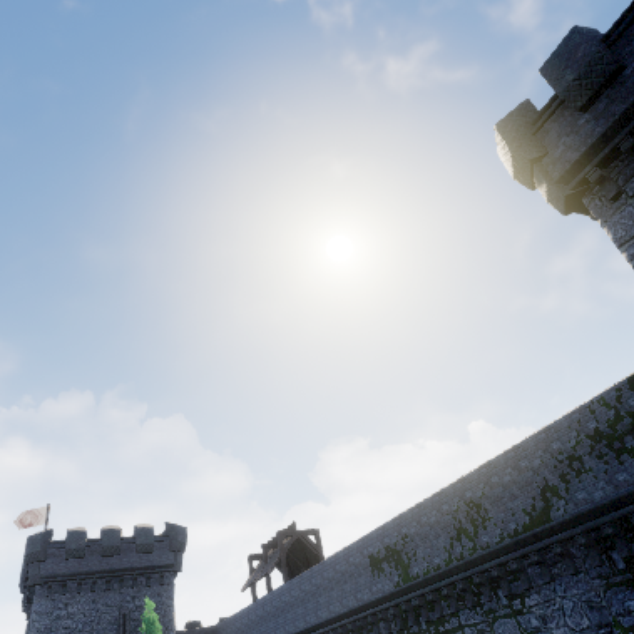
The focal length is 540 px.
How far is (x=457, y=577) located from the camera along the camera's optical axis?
71.5 ft

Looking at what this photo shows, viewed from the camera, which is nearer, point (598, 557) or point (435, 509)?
point (598, 557)

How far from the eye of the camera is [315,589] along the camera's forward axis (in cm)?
3117

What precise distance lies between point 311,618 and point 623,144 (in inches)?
1110

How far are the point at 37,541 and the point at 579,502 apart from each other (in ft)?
123

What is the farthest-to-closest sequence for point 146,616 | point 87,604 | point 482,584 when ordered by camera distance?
point 87,604
point 146,616
point 482,584

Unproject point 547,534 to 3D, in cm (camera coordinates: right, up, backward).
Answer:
(701, -651, -1839)

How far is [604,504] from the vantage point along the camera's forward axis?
16.6m

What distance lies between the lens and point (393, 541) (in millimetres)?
25218

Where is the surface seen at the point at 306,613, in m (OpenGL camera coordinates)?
(-0.82, -15.88, -31.83)

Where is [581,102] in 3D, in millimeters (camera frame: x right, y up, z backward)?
(6599, 5518, -13590)

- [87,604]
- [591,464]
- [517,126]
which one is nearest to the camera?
[517,126]

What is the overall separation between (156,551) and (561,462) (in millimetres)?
35244

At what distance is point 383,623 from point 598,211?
20.6 meters

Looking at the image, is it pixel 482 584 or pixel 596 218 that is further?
pixel 482 584

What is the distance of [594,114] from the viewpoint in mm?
13597

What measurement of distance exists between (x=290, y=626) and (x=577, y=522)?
21.9 meters

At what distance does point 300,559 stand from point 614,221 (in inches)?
1338

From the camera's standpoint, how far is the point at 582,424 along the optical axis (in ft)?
56.8

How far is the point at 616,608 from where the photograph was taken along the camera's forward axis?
16.1 m

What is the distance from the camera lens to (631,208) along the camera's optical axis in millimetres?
13276

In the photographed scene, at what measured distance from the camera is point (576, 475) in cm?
1748

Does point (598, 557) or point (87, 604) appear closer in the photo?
point (598, 557)
